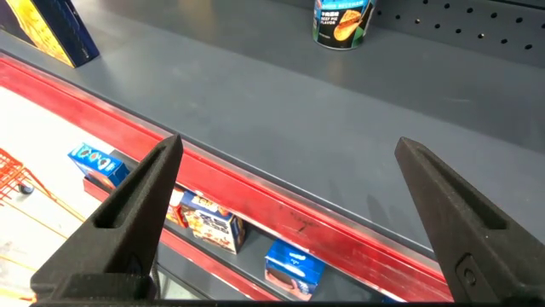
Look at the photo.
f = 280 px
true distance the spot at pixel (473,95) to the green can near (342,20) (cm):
18
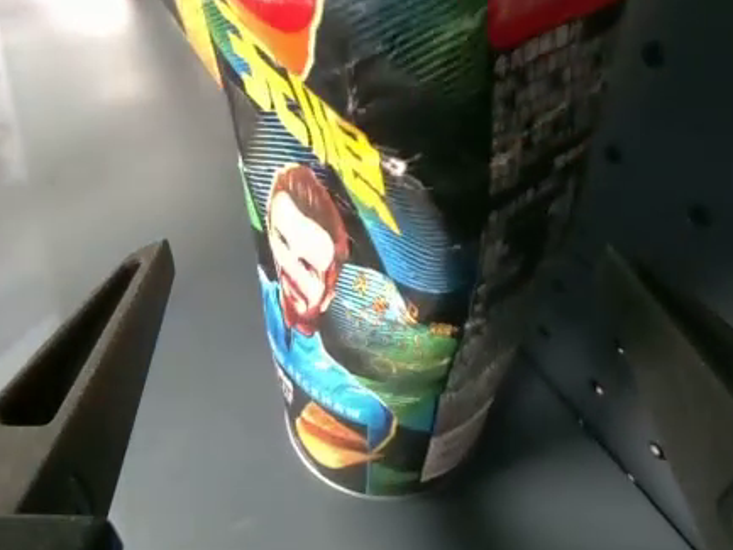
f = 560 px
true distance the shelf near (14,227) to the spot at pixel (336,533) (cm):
23
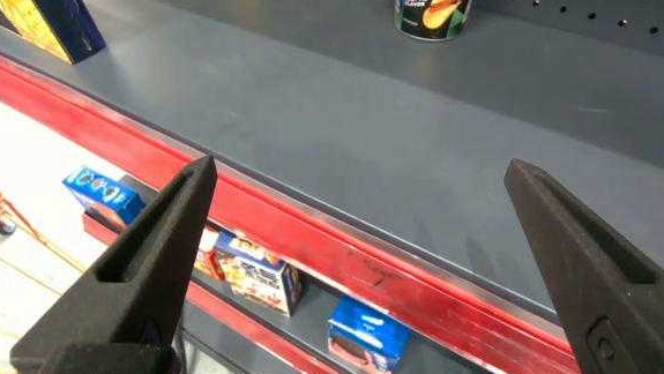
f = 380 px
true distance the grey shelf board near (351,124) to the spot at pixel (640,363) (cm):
25
